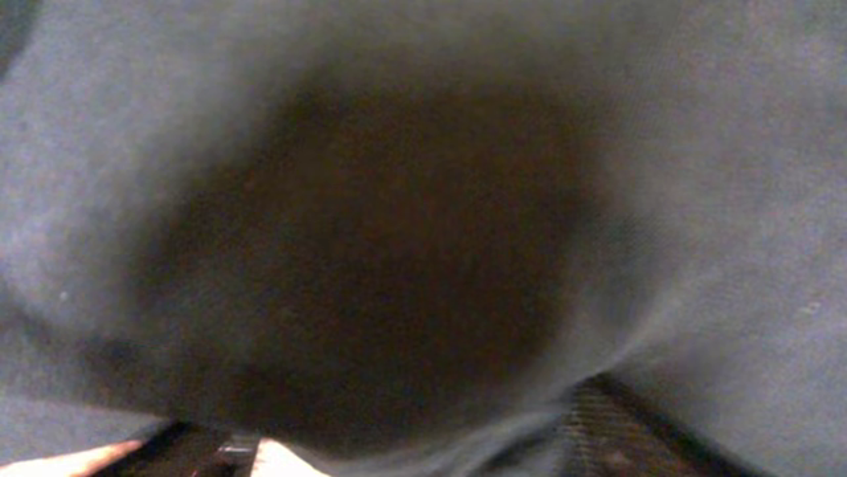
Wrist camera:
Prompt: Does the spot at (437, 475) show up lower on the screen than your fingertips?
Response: Yes.

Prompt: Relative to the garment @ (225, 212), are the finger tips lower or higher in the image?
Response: The finger tips are lower in the image.

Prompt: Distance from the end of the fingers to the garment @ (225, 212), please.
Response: I'd put it at 2 inches.

